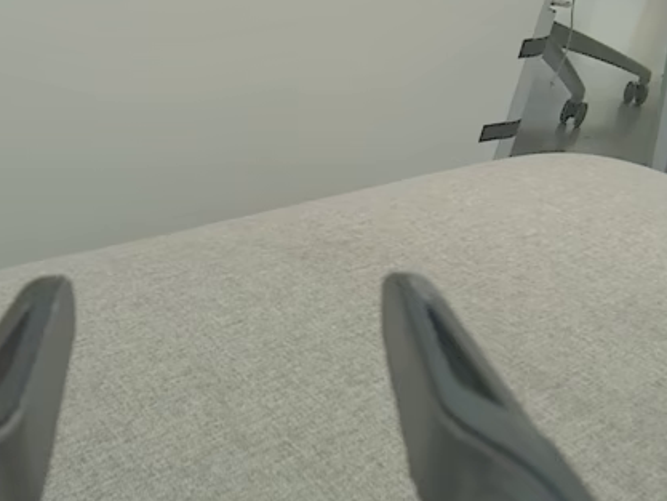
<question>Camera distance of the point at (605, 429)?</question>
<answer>11.9 in</answer>
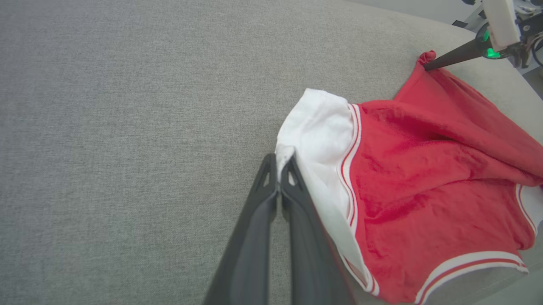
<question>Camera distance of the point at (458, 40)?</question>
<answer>16.2 in</answer>
